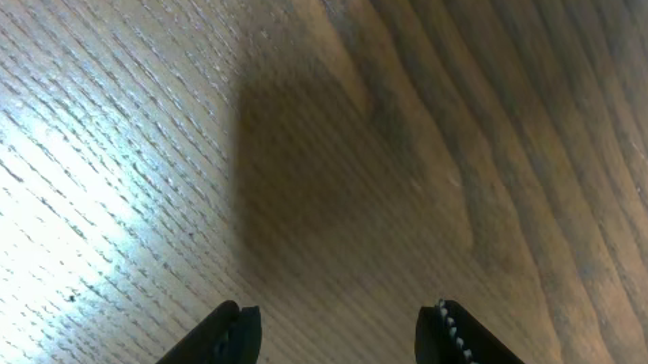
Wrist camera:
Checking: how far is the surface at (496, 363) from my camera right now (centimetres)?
Approximately 6.9 cm
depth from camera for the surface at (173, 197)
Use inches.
Approximately 4.9 in
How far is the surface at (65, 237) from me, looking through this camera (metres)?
Approximately 0.121 m
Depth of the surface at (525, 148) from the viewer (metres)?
Approximately 0.142 m
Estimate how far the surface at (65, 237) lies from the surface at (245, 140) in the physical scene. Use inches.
Approximately 2.1 in
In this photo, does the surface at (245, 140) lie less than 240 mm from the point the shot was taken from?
Yep
